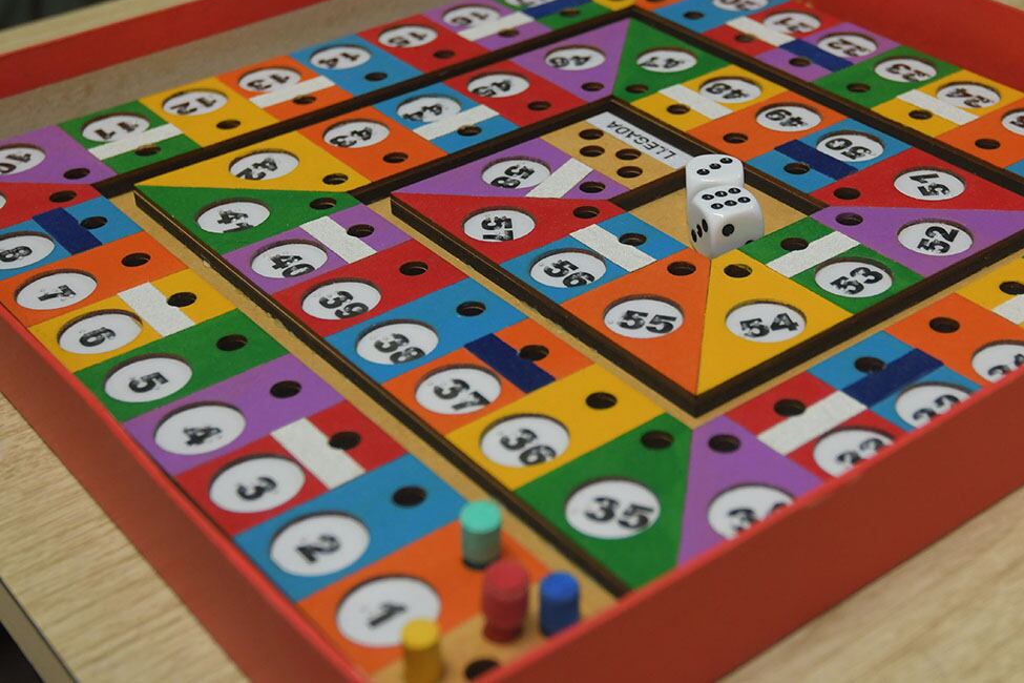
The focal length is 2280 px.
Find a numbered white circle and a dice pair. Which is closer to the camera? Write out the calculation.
Numbered white circle: at (384, 611), depth ≈ 52.8 cm
Dice pair: at (719, 205), depth ≈ 64.0 cm
Compare the depths: 52.8 < 64.0
Answer: numbered white circle
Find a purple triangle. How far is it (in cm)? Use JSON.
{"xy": [901, 218], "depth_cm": 66.1}
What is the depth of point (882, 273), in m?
0.635
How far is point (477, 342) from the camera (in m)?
0.612
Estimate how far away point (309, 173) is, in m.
0.693
